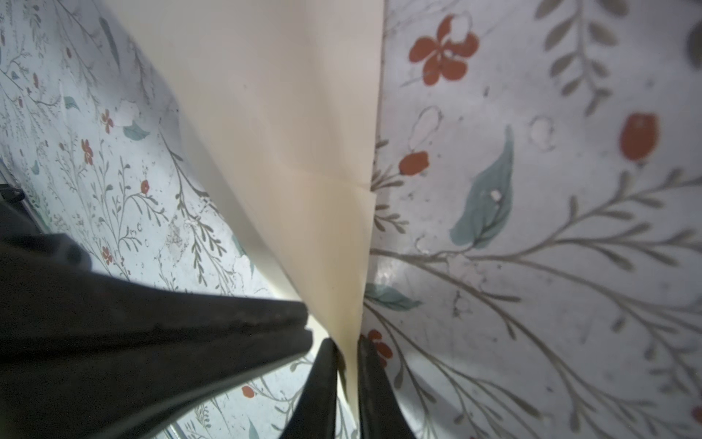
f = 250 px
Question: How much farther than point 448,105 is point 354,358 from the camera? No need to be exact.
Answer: 23 millimetres behind.

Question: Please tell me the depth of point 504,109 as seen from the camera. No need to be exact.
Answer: That's 64 millimetres.

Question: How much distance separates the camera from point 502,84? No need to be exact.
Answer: I'd say 63 millimetres.

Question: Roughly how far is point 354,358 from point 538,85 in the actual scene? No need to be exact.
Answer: I get 98 millimetres.

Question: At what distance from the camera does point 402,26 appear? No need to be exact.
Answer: Looks like 72 millimetres.

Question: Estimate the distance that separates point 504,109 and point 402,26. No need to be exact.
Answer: It's about 37 millimetres.

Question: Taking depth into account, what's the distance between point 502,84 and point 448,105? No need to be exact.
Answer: About 13 millimetres apart.

